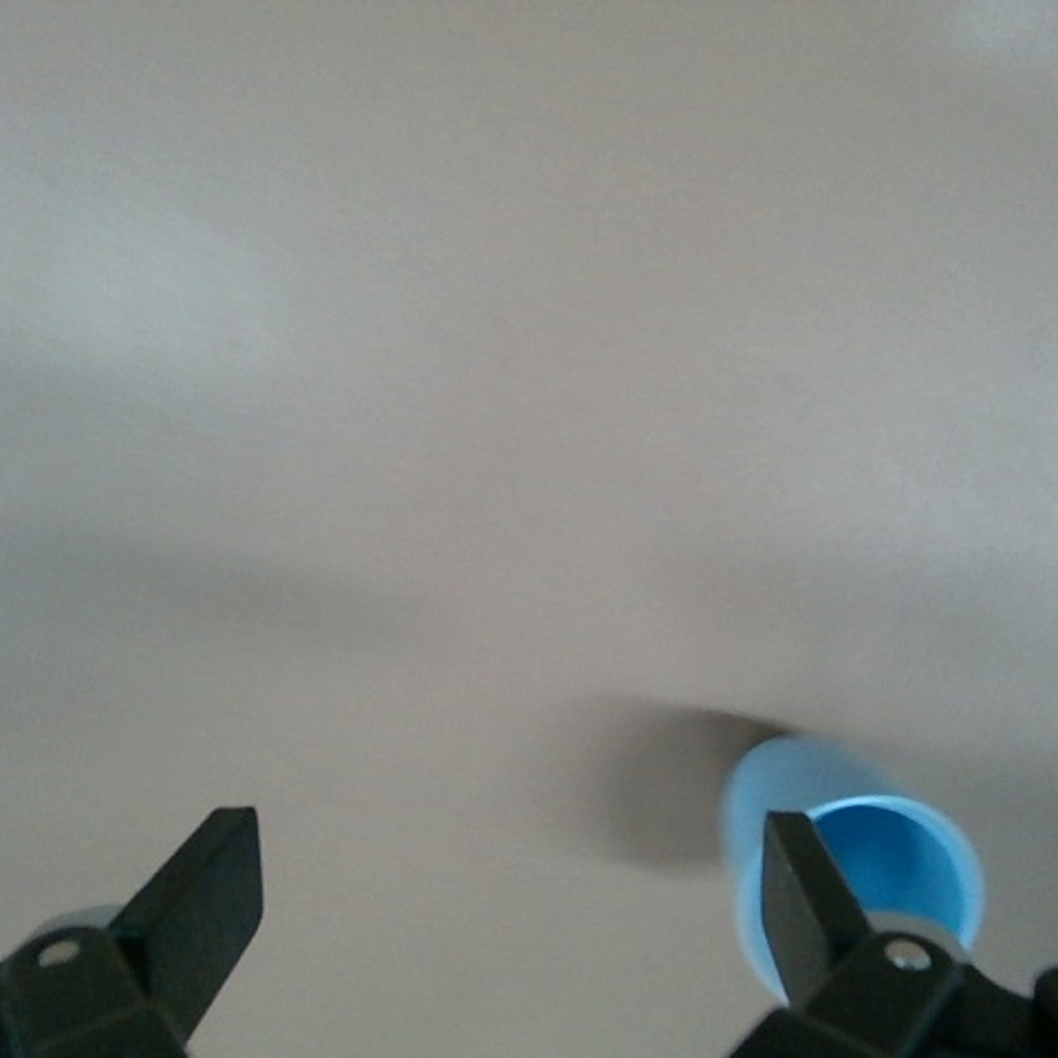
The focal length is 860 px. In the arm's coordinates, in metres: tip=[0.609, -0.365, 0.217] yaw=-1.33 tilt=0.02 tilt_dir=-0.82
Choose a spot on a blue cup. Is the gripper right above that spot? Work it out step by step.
Blue cup: pixel (907, 860)
Spot straight below the gripper: (531, 644)
Error right in the picture ≈ 0.145 m
Error up in the picture ≈ -0.078 m
Picture right, in the arm's axes = (cos(yaw), sin(yaw)) = (cos(-1.33), sin(-1.33)) = (0.238, -0.971)
Picture up, in the arm's axes = (-sin(yaw), cos(yaw)) = (0.971, 0.238)
Move = error right × picture right + error up × picture up = 0.145 × (0.238, -0.971) + (-0.078) × (0.971, 0.238) = (-0.041, -0.159) m
Goal = tip + move = (0.609, -0.365) + (-0.041, -0.159) = (0.568, -0.524) m
Length of the move = √((-0.041)² + (-0.159)²) = 0.164 m
Lined up (within 0.02 m)? 0.164 ≥ 0.02, so no
